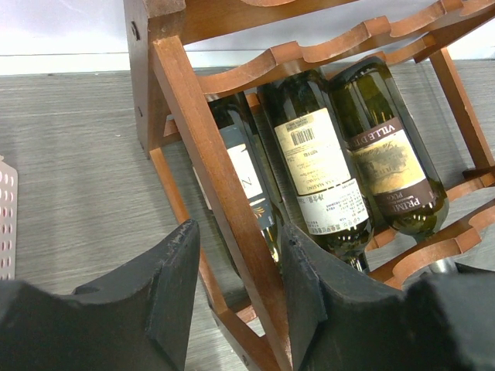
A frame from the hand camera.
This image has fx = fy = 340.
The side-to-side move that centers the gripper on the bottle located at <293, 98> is 52 mm right.
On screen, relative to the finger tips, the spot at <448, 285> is lower.
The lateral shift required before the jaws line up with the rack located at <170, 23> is 26 mm left.
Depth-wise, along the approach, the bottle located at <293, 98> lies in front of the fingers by 203 mm.
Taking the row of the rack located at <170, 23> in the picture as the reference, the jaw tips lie below it.
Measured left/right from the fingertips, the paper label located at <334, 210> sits 95 mm right.
